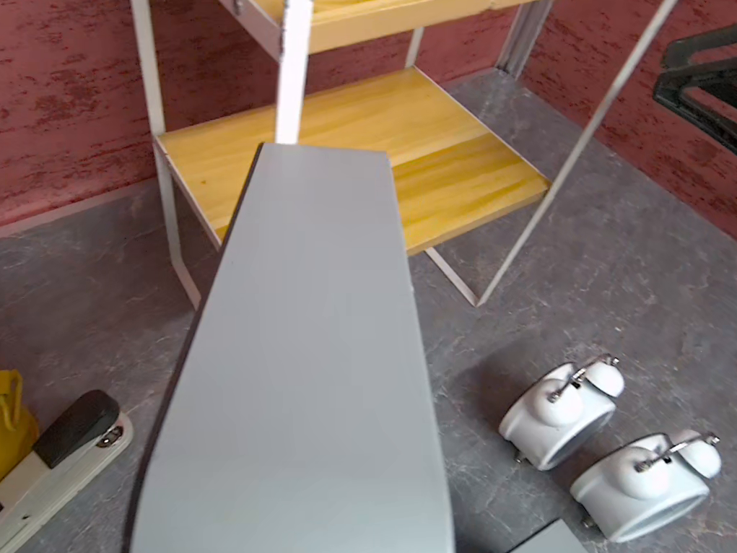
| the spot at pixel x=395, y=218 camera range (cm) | 11.7 |
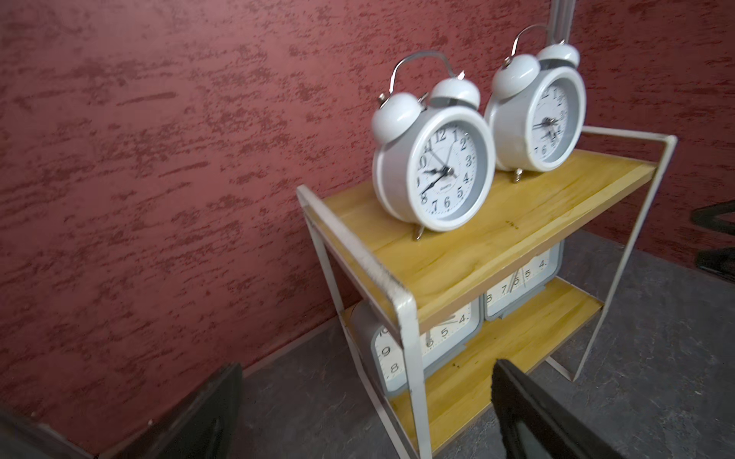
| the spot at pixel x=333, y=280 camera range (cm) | 36.6 |
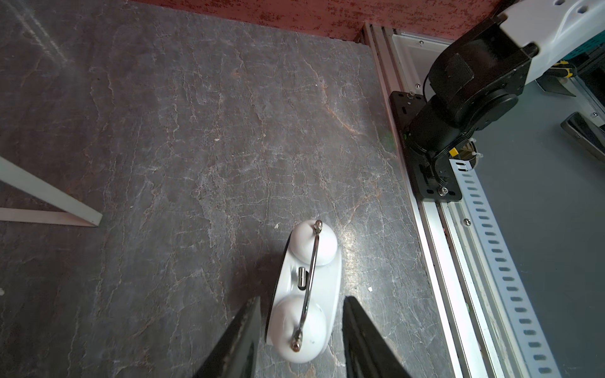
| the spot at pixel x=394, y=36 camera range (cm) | 48.3 |
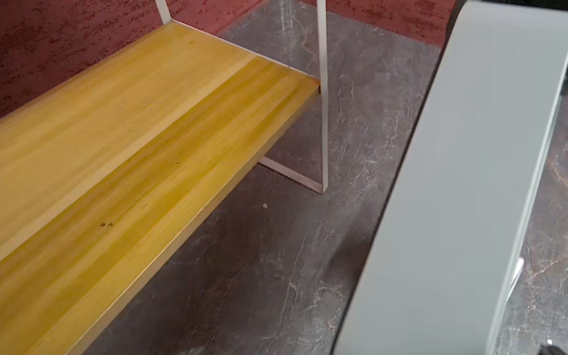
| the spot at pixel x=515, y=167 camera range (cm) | 9.6 |
